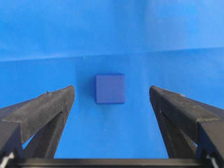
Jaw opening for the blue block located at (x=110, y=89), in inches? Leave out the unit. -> 1.5
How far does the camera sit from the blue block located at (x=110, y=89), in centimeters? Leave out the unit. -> 29.1
